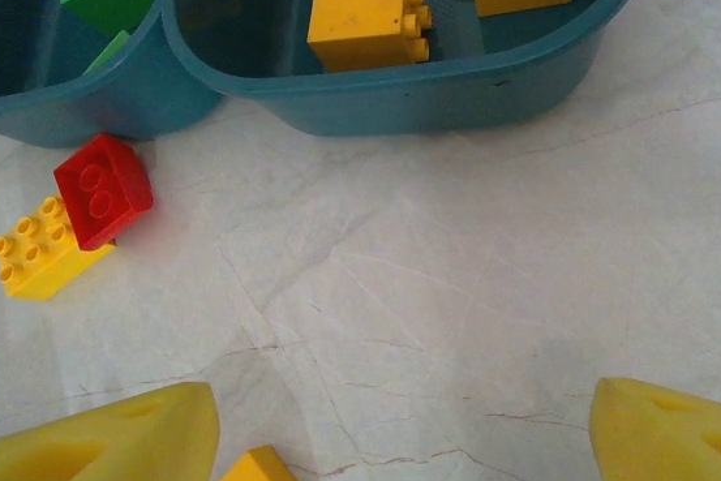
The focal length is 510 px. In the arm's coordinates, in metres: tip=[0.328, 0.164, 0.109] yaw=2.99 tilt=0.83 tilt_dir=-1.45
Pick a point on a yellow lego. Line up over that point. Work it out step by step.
Yellow lego: pixel (42, 253)
Spot straight below the gripper: (477, 398)
Gap right in the picture: about -0.193 m
Gap up in the picture: about 0.063 m
Picture right, in the arm's axes = (cos(yaw), sin(yaw)) = (cos(2.99), sin(2.99)) = (-0.989, 0.151)
Picture up, in the arm's axes = (-sin(yaw), cos(yaw)) = (-0.151, -0.989)
Move = gap right * picture right + gap up * picture up = -0.193 * (-0.989, 0.151) + 0.063 * (-0.151, -0.989) = (0.181, -0.091) m
New position = tip + move = (0.328, 0.164) + (0.181, -0.091) = (0.509, 0.073) m
Length of the move = sqrt(0.181^2 + (-0.091)^2) = 0.203 m
Lined up before the move (within 0.02 m)? 0.203 >= 0.02, so no
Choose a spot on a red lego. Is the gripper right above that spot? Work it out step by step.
Red lego: pixel (104, 190)
Spot straight below the gripper: (477, 398)
Gap right in the picture: about -0.161 m
Gap up in the picture: about 0.089 m
Picture right, in the arm's axes = (cos(yaw), sin(yaw)) = (cos(2.99), sin(2.99)) = (-0.989, 0.151)
Picture up, in the arm's axes = (-sin(yaw), cos(yaw)) = (-0.151, -0.989)
Move = gap right * picture right + gap up * picture up = -0.161 * (-0.989, 0.151) + 0.089 * (-0.151, -0.989) = (0.146, -0.112) m
New position = tip + move = (0.328, 0.164) + (0.146, -0.112) = (0.474, 0.052) m
Length of the move = sqrt(0.146^2 + (-0.112)^2) = 0.184 m
Lined up (within 0.02 m)? 0.184 >= 0.02, so no
